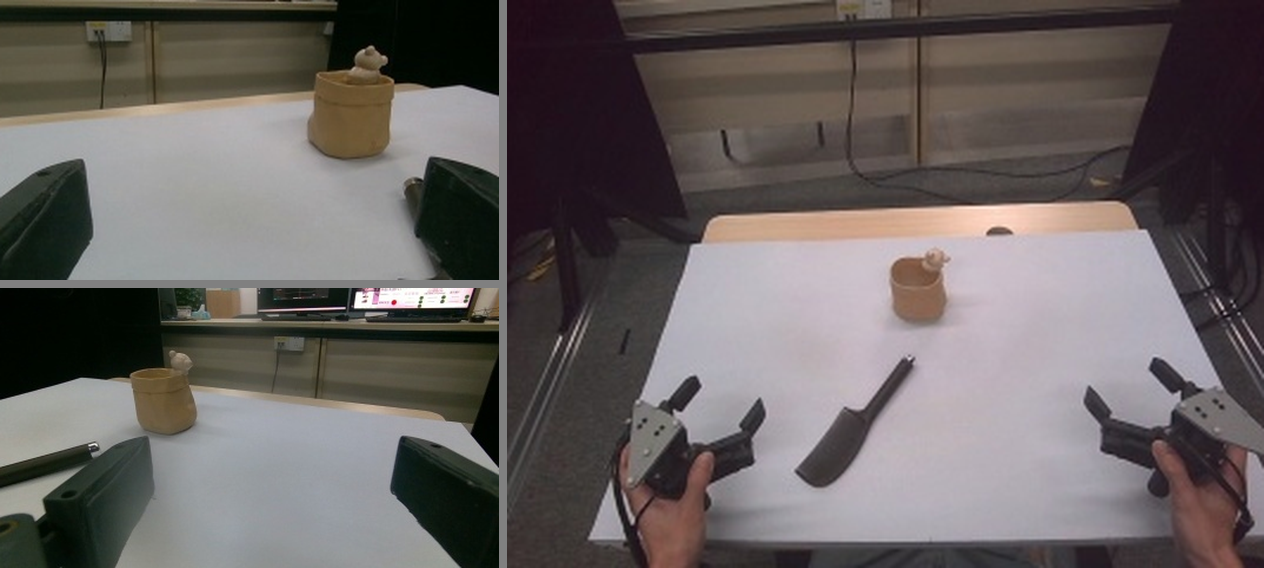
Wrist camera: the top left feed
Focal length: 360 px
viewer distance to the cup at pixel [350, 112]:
0.340 m
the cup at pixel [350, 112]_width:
0.076 m
